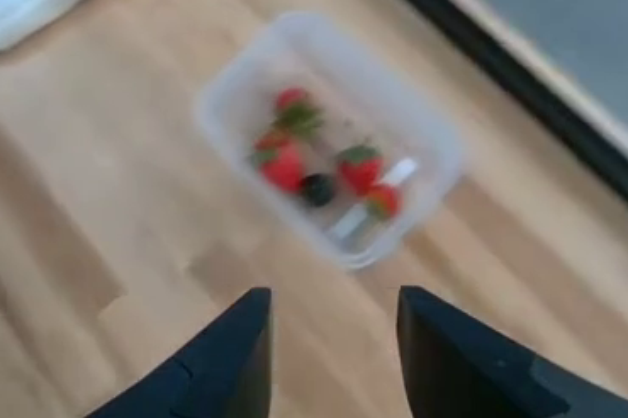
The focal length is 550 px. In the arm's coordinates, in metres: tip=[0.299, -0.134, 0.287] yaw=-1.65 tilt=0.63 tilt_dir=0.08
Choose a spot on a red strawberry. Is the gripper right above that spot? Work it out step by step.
Red strawberry: at (358, 160)
Where the gripper would land: (349, 351)
Error right in the image ≈ 0.010 m
Error up in the image ≈ 0.136 m
Image right, in the arm's axes = (cos(yaw), sin(yaw)) = (cos(-1.65), sin(-1.65)) = (-0.079, -0.997)
Image up, in the arm's axes = (-sin(yaw), cos(yaw)) = (0.997, -0.079)
Move = error right · image right + error up · image up = 0.010 · (-0.079, -0.997) + 0.136 · (0.997, -0.079) = (0.135, -0.021) m
Goal = tip + move = (0.299, -0.134) + (0.135, -0.021) = (0.434, -0.155) m
Length of the move = √(0.135² + (-0.021)²) = 0.137 m
Lined up (within 0.02 m)? 0.137 ≥ 0.02, so no
